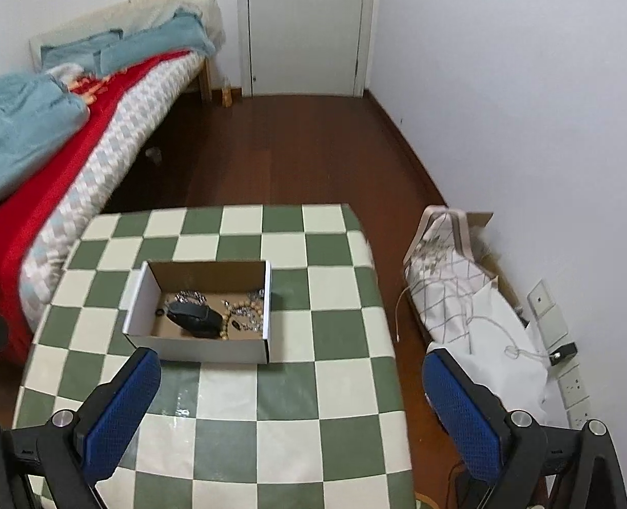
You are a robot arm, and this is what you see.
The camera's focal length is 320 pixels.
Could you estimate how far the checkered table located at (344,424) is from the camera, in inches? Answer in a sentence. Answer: The camera sees the checkered table located at (344,424) at a depth of 13.7 inches.
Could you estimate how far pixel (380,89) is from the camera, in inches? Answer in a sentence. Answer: The camera sees pixel (380,89) at a depth of 76.8 inches.
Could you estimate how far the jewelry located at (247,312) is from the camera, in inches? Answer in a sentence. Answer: The camera sees the jewelry located at (247,312) at a depth of 17.5 inches.
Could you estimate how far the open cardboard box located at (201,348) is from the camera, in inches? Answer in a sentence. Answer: The camera sees the open cardboard box located at (201,348) at a depth of 14.0 inches.
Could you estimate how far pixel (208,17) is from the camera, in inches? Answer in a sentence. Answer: The camera sees pixel (208,17) at a depth of 62.2 inches.
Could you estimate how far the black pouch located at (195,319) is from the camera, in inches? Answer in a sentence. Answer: The camera sees the black pouch located at (195,319) at a depth of 15.1 inches.
